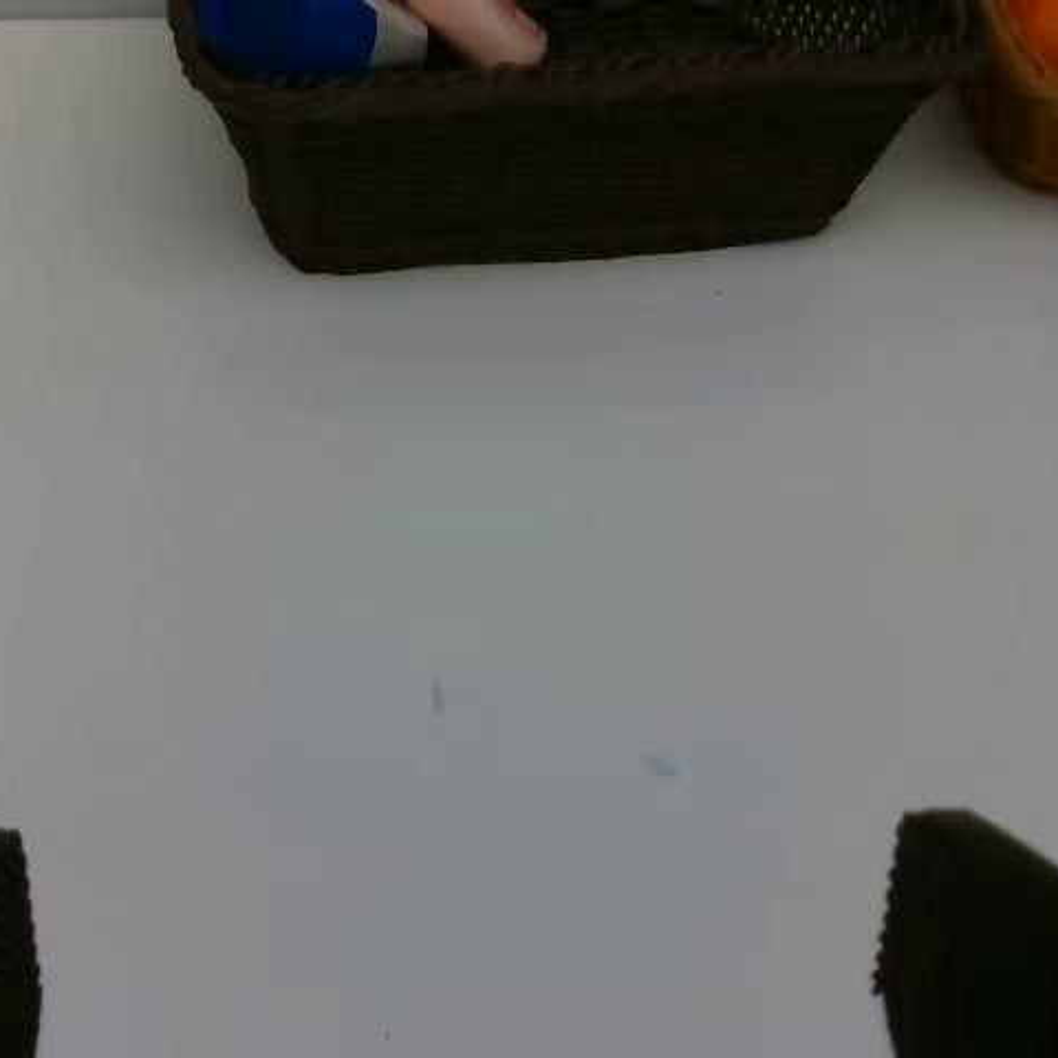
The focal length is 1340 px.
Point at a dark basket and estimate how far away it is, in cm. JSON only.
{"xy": [563, 153], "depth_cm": 49.0}
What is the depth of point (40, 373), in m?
0.499
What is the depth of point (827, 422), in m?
0.502
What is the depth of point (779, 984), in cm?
37.5
